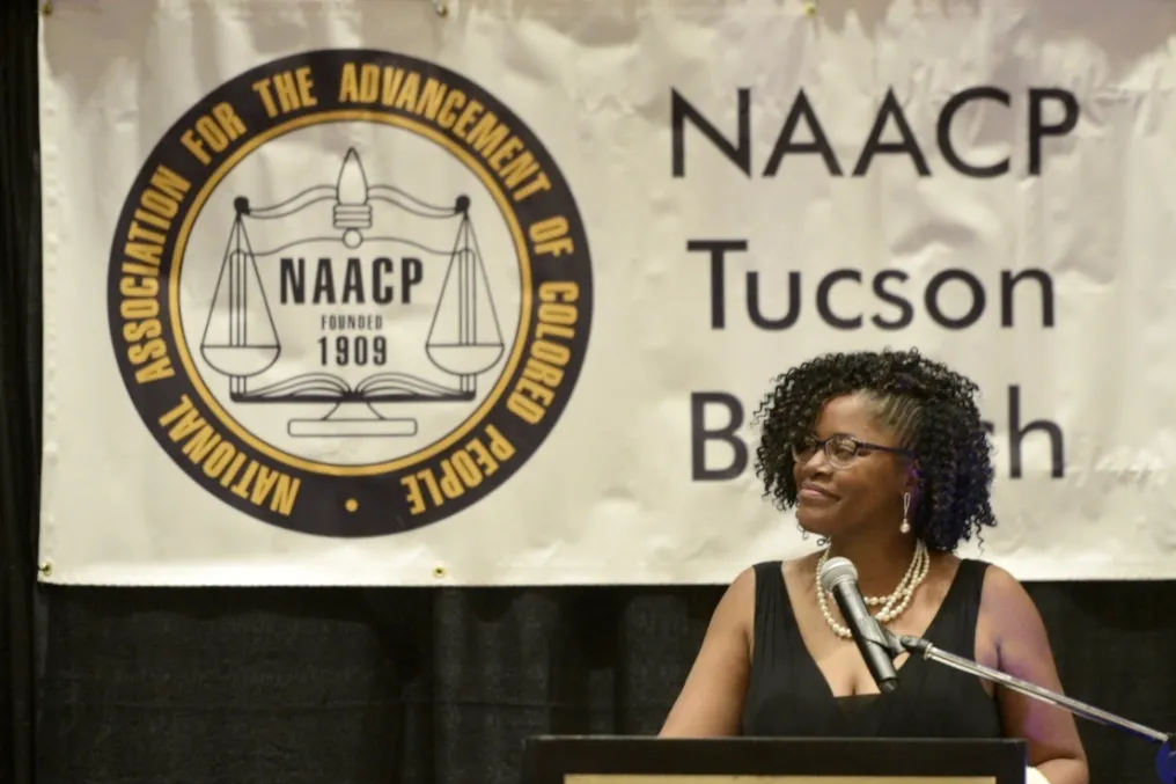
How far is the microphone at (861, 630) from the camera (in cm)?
543.9
